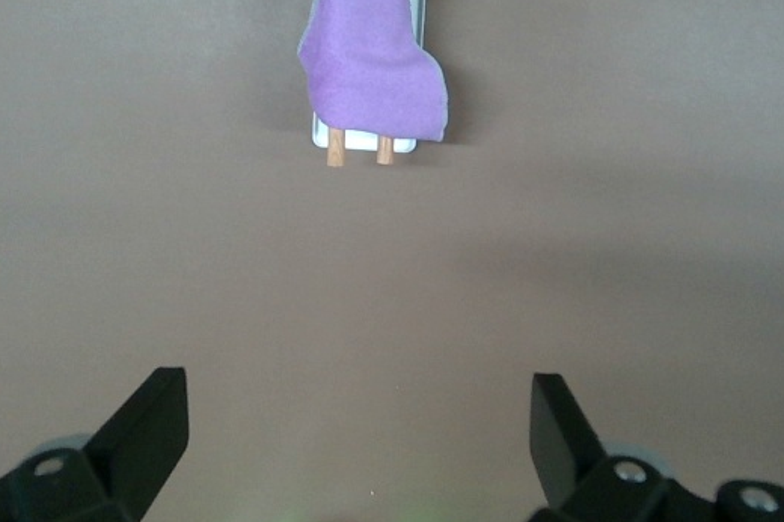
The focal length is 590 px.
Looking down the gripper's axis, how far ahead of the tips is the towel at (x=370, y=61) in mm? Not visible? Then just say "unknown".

317 millimeters

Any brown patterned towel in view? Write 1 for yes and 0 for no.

0

